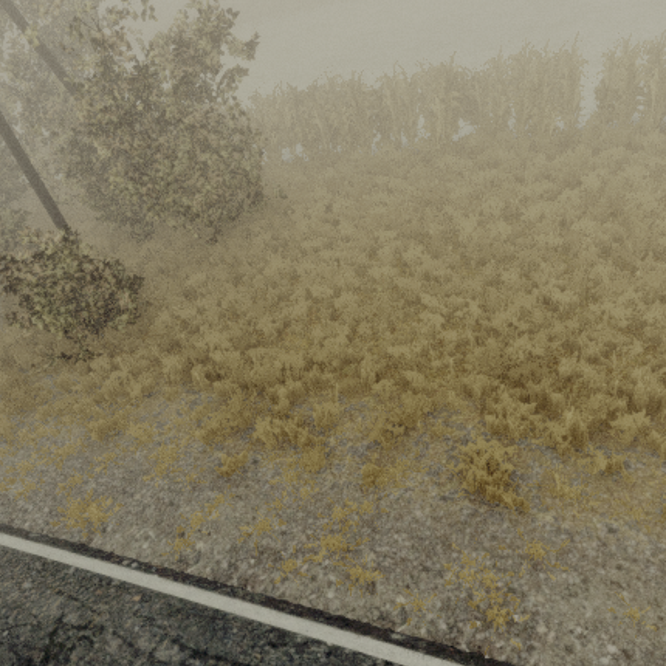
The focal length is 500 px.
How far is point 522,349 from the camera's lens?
311 inches

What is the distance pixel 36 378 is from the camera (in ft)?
36.7

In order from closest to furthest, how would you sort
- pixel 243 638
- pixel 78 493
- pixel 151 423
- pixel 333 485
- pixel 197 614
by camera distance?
pixel 243 638 < pixel 197 614 < pixel 333 485 < pixel 78 493 < pixel 151 423

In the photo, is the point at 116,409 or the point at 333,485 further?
the point at 116,409

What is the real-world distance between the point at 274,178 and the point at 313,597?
13477 mm

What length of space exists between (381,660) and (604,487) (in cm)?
345

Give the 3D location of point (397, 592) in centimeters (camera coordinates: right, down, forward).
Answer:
(77, 310, 560)

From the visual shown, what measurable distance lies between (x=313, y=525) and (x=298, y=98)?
1616 centimetres

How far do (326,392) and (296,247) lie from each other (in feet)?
16.7

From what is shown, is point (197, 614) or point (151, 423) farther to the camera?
point (151, 423)

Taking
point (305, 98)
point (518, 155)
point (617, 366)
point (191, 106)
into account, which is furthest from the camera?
point (305, 98)

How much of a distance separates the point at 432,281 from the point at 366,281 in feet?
5.51

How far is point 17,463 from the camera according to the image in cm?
877

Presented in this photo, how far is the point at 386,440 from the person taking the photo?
7.14m

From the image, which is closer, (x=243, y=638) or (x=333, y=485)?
(x=243, y=638)

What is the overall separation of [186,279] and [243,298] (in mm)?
2068

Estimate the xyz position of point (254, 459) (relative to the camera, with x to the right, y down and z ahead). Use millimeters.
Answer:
(-1239, 2043, 7761)

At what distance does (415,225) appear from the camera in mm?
11899

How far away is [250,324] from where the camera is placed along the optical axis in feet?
35.2

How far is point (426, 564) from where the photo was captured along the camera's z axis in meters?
5.79

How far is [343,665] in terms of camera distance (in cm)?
500

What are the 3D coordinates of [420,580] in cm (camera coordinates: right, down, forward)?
(106, 298, 567)

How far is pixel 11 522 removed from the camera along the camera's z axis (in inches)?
312
